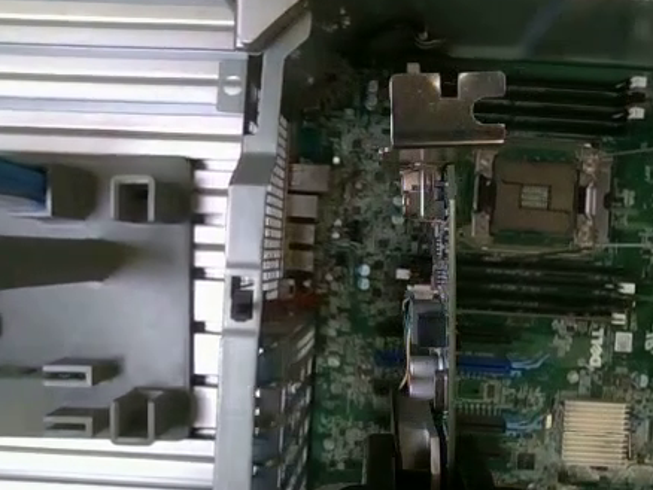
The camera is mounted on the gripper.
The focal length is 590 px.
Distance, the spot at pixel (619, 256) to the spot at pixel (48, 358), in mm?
Approximately 414 millimetres.
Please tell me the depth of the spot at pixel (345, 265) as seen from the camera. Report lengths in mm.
I'd estimate 402 millimetres.
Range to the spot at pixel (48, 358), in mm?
I'd say 446 millimetres.
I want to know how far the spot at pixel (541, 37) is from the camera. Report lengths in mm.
It's roughly 353 millimetres from the lens.
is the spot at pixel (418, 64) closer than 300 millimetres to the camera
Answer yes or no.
No.
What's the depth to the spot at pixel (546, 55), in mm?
Estimated at 381 millimetres.
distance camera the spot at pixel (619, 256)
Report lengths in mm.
It's 379 millimetres away.
